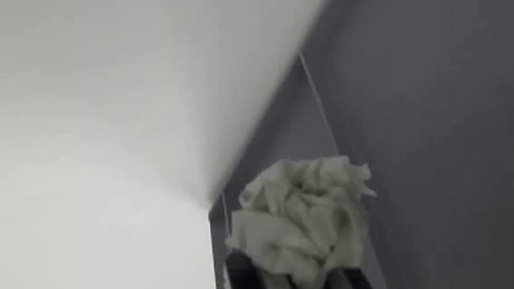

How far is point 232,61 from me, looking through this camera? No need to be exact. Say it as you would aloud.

Five hundred thirty-three millimetres.

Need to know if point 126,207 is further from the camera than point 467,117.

Yep.

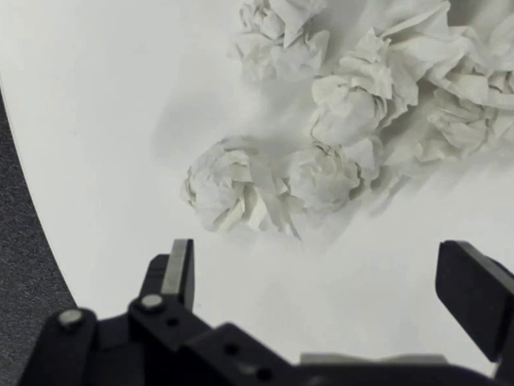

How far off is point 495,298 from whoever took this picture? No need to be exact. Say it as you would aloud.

One hundred thirty millimetres.

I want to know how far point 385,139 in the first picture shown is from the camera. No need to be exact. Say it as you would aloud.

Four hundred two millimetres.

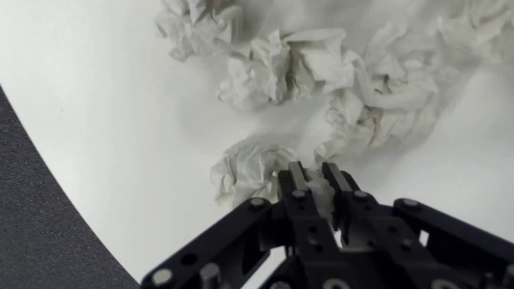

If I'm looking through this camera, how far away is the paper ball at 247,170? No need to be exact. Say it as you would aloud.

One hundred sixty-nine millimetres.

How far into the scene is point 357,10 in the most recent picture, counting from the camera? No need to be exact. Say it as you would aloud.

One hundred forty-three millimetres.

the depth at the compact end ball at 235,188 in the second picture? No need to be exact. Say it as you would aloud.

Two hundred twenty millimetres.

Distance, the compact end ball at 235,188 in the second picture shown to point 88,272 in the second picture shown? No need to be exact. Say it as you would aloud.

One hundred thirty millimetres.

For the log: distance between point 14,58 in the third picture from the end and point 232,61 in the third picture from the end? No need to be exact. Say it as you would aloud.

One hundred eighty-three millimetres.

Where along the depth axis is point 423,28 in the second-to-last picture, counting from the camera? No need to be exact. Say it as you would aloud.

Two hundred four millimetres.

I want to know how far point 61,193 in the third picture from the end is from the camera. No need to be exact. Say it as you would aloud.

Six hundred three millimetres.

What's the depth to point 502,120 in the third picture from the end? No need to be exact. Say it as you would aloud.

Three hundred seventeen millimetres.

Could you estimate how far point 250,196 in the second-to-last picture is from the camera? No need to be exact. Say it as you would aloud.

Two hundred twenty millimetres.

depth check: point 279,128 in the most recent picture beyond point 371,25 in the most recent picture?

Yep.

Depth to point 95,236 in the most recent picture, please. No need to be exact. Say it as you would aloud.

One thousand four hundred twenty millimetres.

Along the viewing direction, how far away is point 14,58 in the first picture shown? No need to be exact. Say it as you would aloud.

Five hundred one millimetres.

